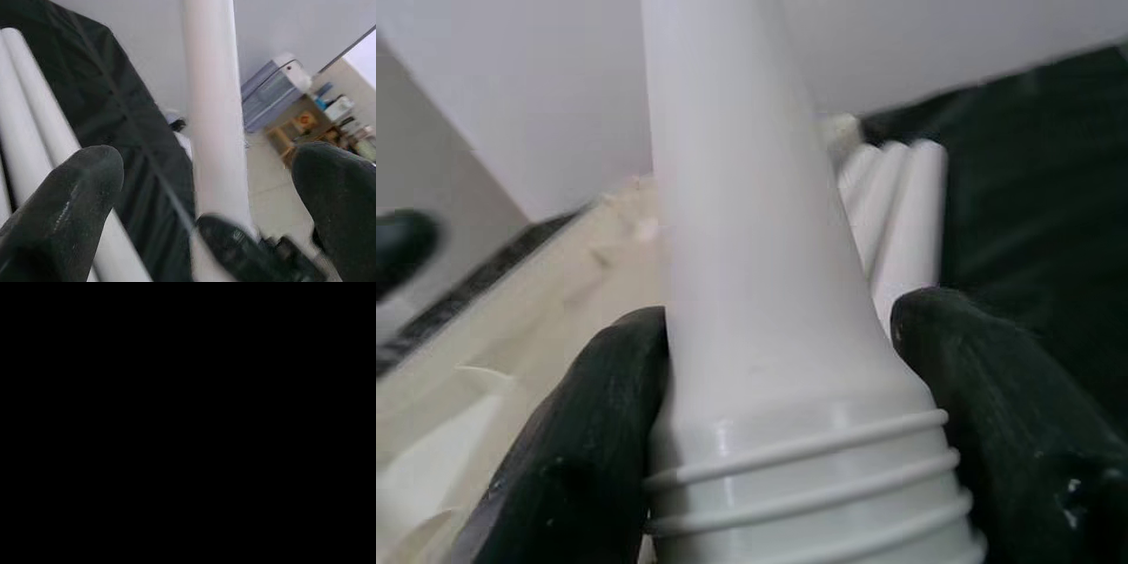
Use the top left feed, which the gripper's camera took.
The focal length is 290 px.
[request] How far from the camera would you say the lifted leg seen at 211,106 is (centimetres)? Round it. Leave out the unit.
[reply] 20
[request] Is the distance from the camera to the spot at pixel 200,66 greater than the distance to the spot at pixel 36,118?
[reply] no
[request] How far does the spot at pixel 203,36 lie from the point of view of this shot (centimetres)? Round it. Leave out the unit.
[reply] 20
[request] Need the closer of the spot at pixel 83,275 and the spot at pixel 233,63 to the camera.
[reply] spot at pixel 83,275
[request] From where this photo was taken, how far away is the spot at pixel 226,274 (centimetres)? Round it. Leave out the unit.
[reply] 19
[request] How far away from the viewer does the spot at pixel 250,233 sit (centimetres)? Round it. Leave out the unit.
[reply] 19
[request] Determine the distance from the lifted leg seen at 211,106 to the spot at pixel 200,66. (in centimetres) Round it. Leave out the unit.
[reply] 3
